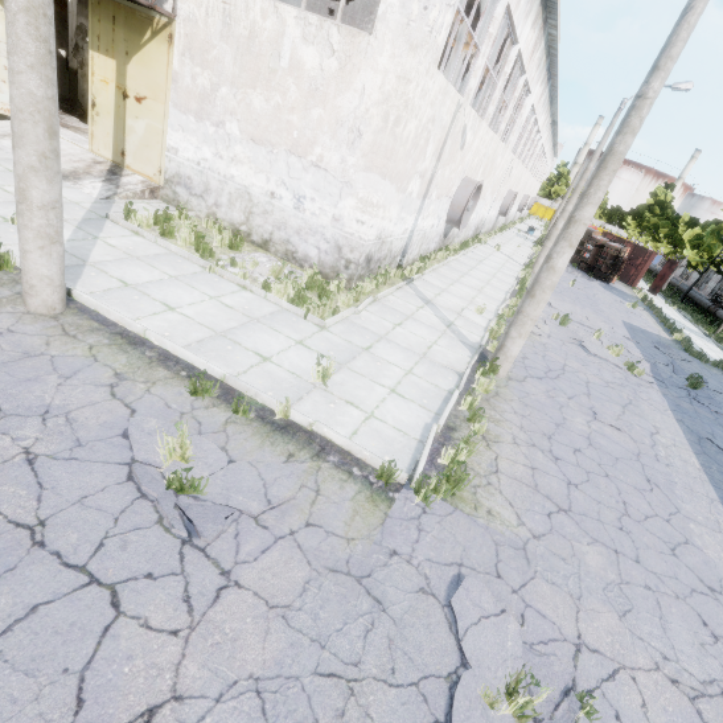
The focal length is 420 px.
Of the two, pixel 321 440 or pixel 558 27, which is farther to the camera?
pixel 558 27

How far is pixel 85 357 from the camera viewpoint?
588 centimetres

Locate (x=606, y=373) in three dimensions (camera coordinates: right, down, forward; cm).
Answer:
(748, 38, 1250)

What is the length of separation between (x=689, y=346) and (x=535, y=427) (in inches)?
643

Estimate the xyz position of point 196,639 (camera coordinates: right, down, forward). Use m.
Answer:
(-1.30, 2.20, 3.34)

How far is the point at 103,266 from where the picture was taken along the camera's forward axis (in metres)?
8.29

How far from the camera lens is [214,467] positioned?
486cm

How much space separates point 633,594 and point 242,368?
20.6ft

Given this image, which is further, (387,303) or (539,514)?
(387,303)

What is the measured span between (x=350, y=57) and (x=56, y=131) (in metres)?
6.62

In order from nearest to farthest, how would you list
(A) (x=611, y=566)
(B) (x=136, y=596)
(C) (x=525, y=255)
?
1. (B) (x=136, y=596)
2. (A) (x=611, y=566)
3. (C) (x=525, y=255)

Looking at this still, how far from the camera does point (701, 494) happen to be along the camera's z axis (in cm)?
784

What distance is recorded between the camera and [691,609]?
515 centimetres

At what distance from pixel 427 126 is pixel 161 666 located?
11.8 metres

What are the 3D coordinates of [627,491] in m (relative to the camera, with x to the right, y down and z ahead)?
(4.71, 2.30, 7.14)

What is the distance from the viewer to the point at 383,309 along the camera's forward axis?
11.1 m

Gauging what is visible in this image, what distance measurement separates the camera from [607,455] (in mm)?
8046

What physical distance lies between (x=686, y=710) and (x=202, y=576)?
16.2 ft

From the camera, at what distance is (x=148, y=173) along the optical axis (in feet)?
42.1

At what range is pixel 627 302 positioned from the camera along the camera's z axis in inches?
1054

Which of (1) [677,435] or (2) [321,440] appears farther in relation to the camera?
(1) [677,435]

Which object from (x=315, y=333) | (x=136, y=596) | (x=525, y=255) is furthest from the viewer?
(x=525, y=255)

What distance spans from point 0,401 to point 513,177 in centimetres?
3437
